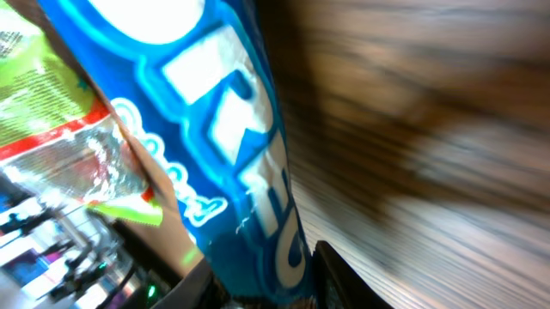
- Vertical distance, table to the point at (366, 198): 0.0 cm
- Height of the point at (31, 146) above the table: 4.9 cm
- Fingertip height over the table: 3.0 cm
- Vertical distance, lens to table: 7.0 cm
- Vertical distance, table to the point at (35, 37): 1.5 cm
